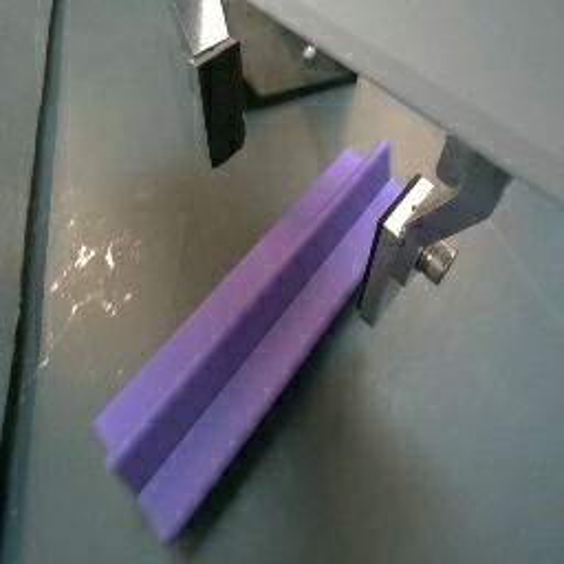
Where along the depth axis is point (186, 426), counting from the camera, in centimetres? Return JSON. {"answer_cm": 11.8}
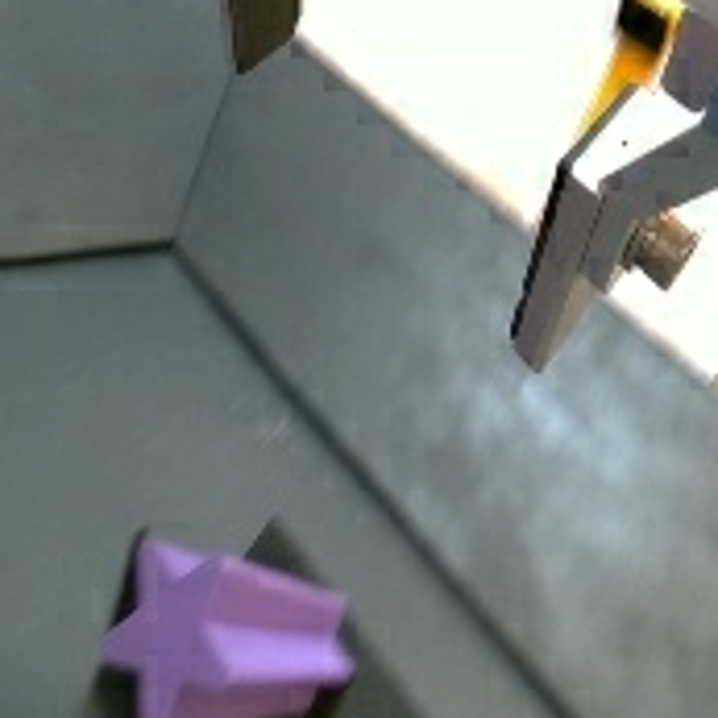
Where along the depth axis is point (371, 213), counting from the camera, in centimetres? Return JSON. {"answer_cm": 54.8}
